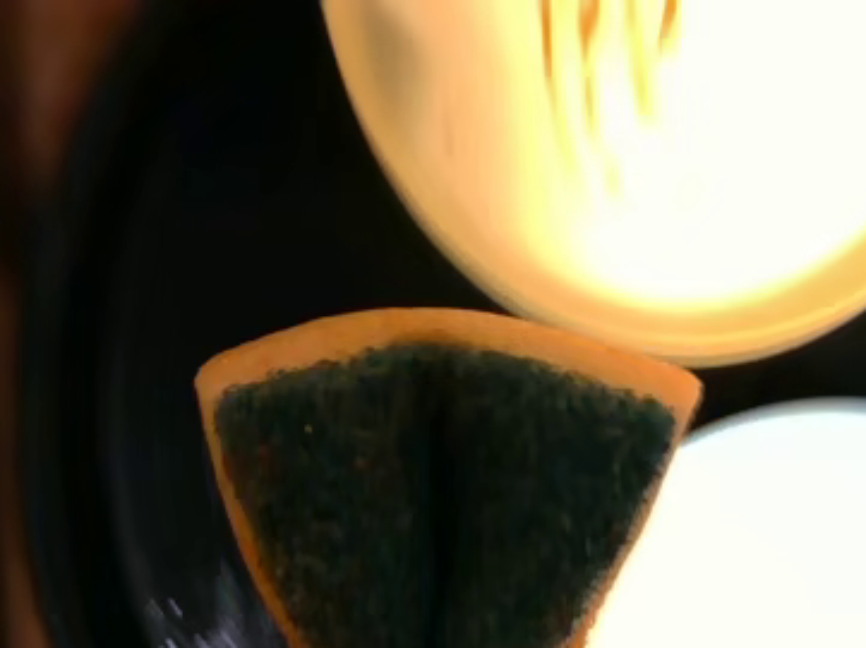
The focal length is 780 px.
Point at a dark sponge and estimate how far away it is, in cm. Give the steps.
Pixel: (447, 466)
Edge pixels: (275, 585), (671, 444)
Apparent span = √((671 − 275)² + (585 − 444)²) = 420 px
Actual span ≈ 4.3 cm
Distance = focal length × actual span ÷ apparent span = 780 × 4.3 ÷ 420 = 8.0 cm
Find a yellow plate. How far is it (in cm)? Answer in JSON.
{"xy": [687, 166], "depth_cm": 20.0}
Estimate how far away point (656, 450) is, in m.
0.081
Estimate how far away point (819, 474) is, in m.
0.212
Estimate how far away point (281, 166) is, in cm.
19.1
